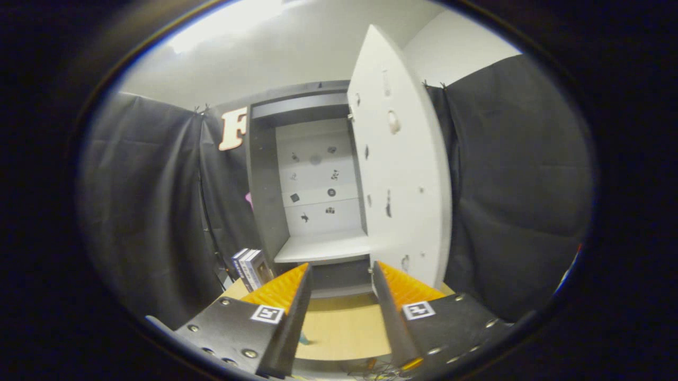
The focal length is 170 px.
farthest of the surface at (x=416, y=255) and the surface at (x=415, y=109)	surface at (x=416, y=255)
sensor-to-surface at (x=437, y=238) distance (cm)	17.3
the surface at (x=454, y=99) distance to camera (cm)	87.8
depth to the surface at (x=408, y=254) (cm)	25.5
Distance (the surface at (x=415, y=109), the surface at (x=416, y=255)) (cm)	22.6
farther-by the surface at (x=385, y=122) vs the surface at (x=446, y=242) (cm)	9.2
